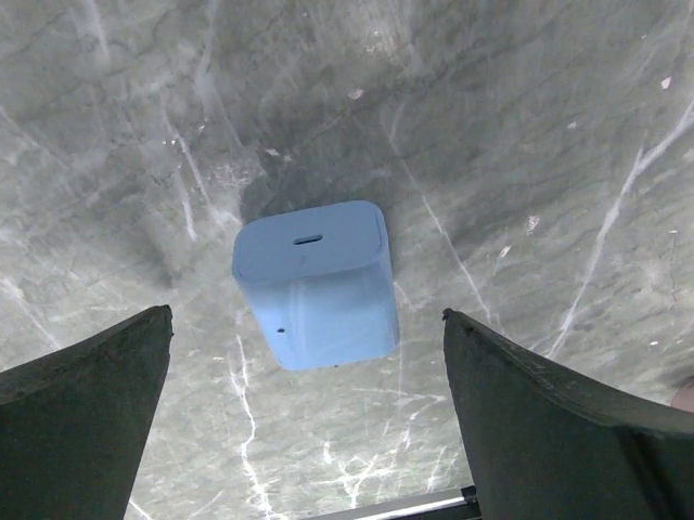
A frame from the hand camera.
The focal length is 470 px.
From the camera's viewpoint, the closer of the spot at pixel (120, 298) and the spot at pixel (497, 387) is the spot at pixel (497, 387).
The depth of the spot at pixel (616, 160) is 137 millimeters.
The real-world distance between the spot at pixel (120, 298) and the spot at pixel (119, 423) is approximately 60 millimeters.
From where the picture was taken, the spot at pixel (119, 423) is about 108 millimeters away.
